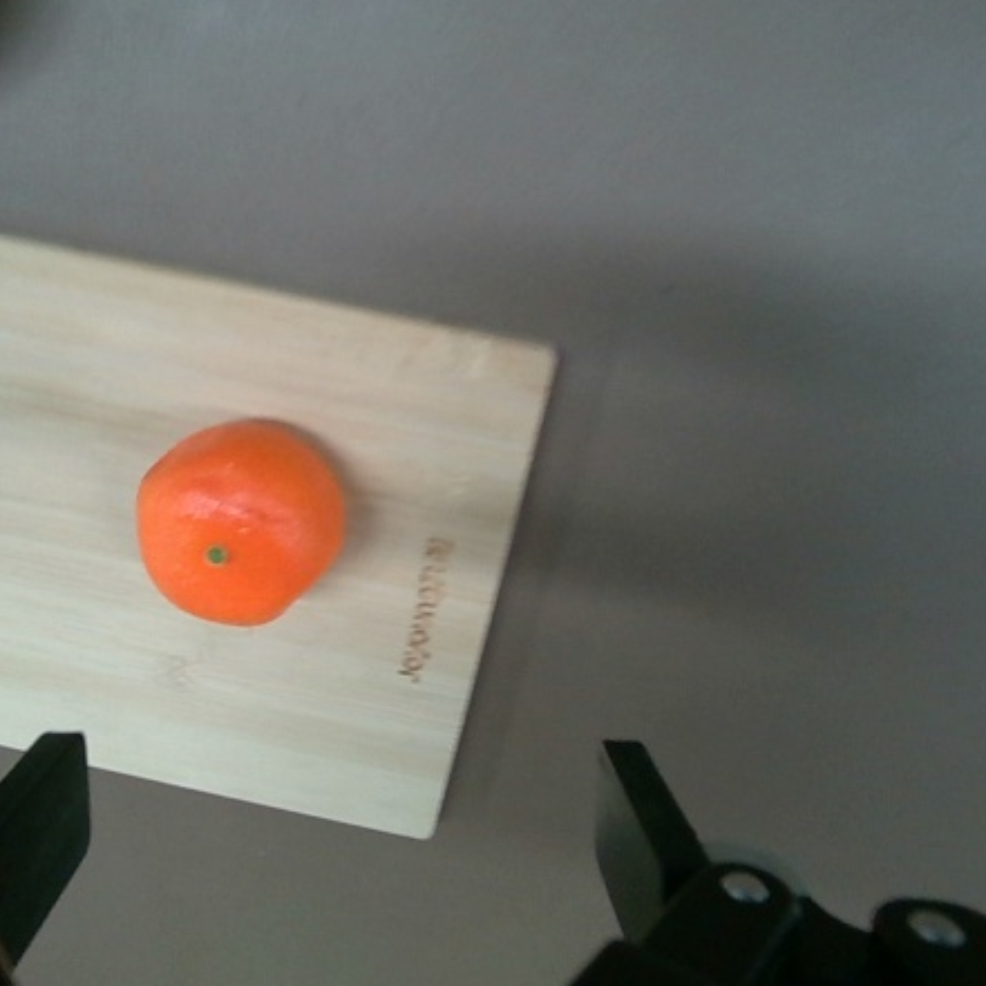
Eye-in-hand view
To face the orange head-on, the arm should shift in its camera frame up.
To bring the tool in line with the orange, nudge it left.
The distance from the camera to the orange is 29.4 centimetres.
